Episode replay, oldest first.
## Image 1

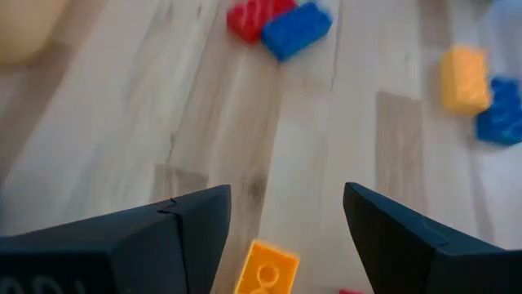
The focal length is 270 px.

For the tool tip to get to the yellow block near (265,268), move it 9 mm to the left, 67 mm down and 29 mm forward.
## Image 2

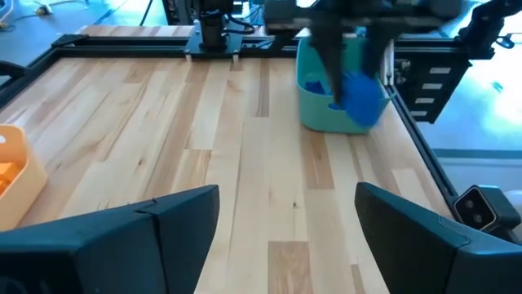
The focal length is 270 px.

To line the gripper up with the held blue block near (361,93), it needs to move 86 mm to the right.
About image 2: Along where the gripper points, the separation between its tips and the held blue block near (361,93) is 167 mm.
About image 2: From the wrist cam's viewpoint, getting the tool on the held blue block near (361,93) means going up.
